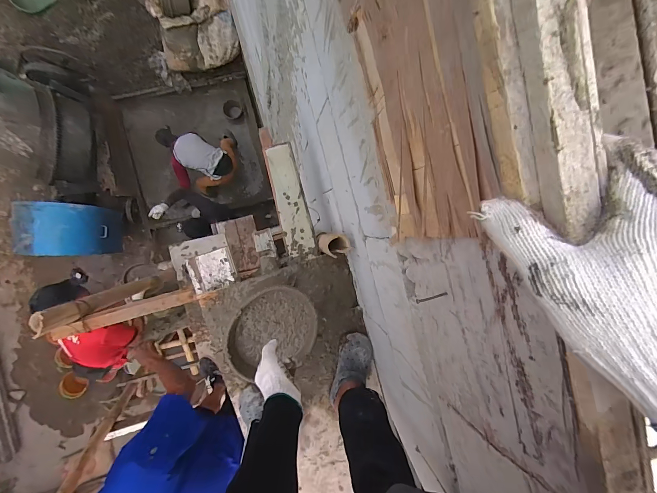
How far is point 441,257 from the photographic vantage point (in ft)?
1.322

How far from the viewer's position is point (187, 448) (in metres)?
0.959

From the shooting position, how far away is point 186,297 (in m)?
0.993

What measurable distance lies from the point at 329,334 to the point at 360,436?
29.8 cm

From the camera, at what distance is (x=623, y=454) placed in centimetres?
21.2

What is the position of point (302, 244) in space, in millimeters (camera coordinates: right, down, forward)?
(-82, -5, 1004)

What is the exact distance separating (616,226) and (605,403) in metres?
0.119

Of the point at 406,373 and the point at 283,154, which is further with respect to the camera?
the point at 283,154

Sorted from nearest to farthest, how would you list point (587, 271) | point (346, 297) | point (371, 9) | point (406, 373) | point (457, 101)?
point (587, 271) → point (457, 101) → point (371, 9) → point (406, 373) → point (346, 297)

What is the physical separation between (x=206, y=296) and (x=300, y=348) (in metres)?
0.321

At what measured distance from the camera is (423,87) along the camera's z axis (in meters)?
0.325

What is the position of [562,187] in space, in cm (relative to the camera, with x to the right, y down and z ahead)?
(14.0, -3.5, 19.1)

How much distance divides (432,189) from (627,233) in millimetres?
197

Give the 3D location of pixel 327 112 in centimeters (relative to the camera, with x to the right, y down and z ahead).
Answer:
(-0.4, -32.3, 76.3)

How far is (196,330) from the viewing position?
76.55 inches

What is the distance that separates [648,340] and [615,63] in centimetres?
24.8

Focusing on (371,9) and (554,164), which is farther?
(371,9)

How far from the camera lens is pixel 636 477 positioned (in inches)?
8.39

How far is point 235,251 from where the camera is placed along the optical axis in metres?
1.970

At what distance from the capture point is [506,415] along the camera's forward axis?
0.352m

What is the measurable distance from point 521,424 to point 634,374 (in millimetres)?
210

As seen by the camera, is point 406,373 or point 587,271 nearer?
point 587,271

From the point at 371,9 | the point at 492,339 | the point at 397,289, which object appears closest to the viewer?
the point at 492,339
